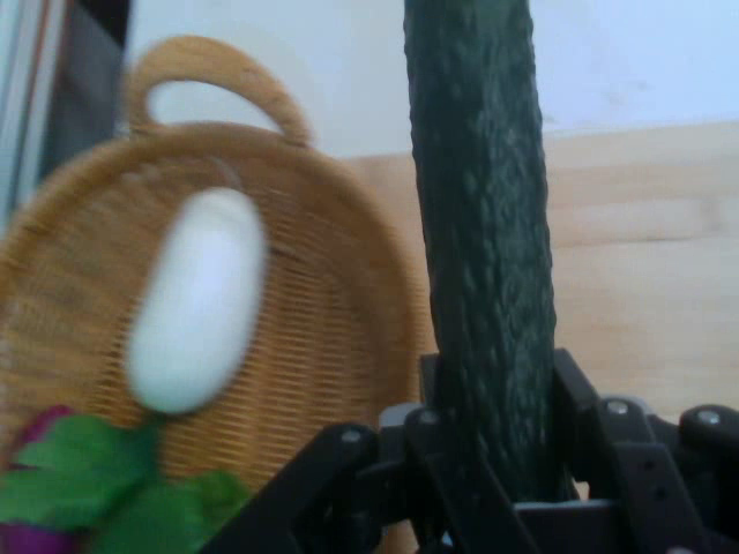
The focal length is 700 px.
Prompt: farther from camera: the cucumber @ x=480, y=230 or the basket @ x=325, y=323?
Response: The farther one is the basket.

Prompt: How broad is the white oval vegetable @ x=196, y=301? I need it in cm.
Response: Close to 6.2 cm.

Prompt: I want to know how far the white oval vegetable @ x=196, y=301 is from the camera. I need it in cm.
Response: Roughly 36.6 cm.

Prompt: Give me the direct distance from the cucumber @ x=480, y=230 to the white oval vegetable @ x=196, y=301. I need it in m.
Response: That's roughly 0.247 m.

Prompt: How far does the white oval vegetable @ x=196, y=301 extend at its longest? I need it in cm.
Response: Best guess, 12.7 cm.

